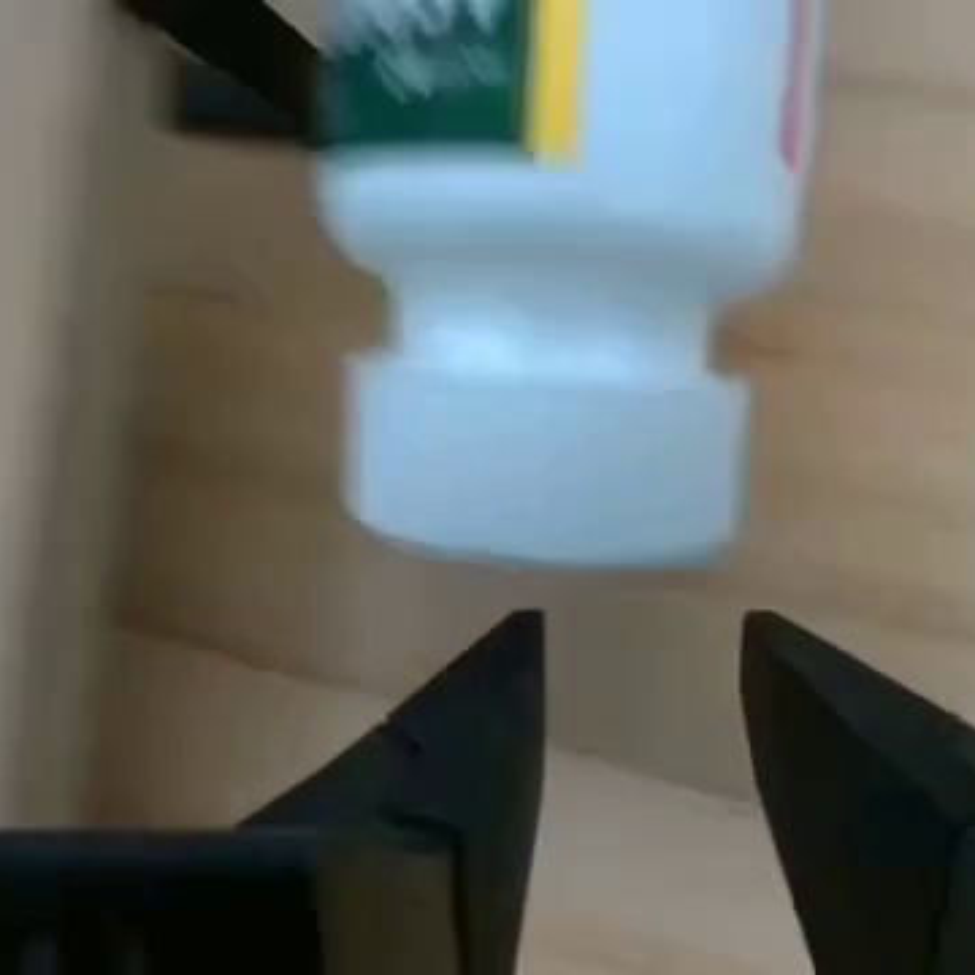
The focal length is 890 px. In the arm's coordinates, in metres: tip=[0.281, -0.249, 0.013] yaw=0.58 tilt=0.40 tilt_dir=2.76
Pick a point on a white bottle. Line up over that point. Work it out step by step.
White bottle: at (564, 299)
Where the gripper would land: (672, 621)
Gap right in the image ≈ -0.006 m
Gap up in the image ≈ 0.039 m
Image right, in the arm's axes = (cos(yaw), sin(yaw)) = (cos(0.58), sin(0.58)) = (0.836, 0.548)
Image up, in the arm's axes = (-sin(yaw), cos(yaw)) = (-0.548, 0.836)
Move = gap right × image right + gap up × image up = -0.006 × (0.836, 0.548) + 0.039 × (-0.548, 0.836) = (-0.026, 0.029) m
Goal = tip + move = (0.281, -0.249) + (-0.026, 0.029) = (0.255, -0.220) m
Distance to move = √((-0.026)² + 0.029²) = 0.039 m
Lined up before the move (within 0.02 m)? 0.039 ≥ 0.02, so no
